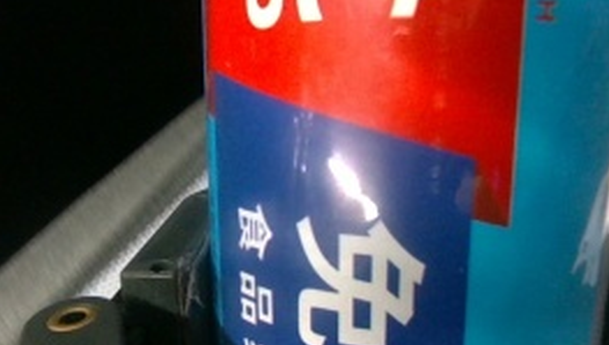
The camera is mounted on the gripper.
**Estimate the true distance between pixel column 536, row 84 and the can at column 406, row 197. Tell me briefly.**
Best guess: 0.7 inches.

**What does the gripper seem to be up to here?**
It seems to be reaching for or holding a brightly printed container, though the still photo doesn't show which.

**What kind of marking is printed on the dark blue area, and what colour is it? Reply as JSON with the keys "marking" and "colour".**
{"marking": "East Asian characters", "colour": "white"}

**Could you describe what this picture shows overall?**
A shiny, colourful object with a curved surface, printed in red, dark blue and turquoise with white characters, fills much of the view. Dark mechanical parts, one with a brass-coloured ring, sit at the lower left beside a greyish diagonal band. The upper left of the background is almost black.

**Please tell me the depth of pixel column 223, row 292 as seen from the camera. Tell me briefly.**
2.7 inches from the camera.

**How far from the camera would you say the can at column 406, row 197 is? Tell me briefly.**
Roughly 2.0 inches.

